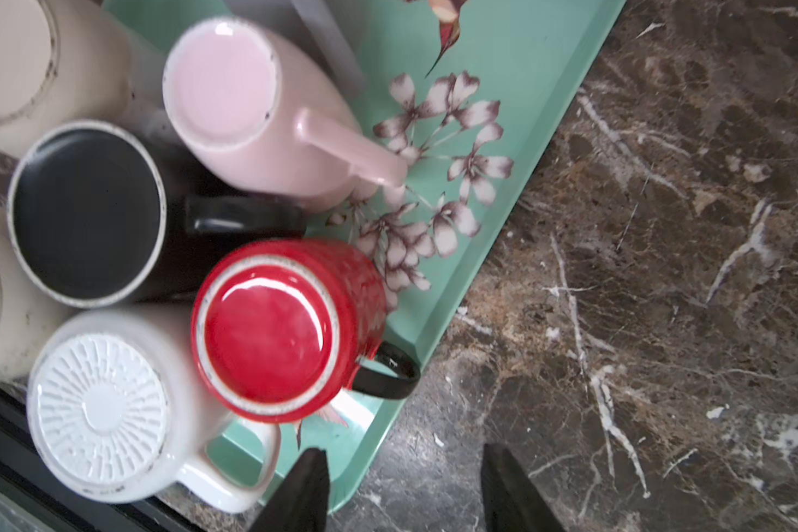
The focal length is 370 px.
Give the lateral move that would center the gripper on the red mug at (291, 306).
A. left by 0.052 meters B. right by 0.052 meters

A.

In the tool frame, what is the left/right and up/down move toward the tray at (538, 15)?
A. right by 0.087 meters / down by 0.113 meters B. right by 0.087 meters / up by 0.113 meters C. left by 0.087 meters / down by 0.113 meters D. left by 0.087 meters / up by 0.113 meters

B.

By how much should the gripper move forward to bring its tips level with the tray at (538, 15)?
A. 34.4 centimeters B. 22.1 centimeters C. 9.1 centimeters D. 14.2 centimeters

B.

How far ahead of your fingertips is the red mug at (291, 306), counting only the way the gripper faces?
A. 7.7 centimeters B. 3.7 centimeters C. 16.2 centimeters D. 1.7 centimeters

A.

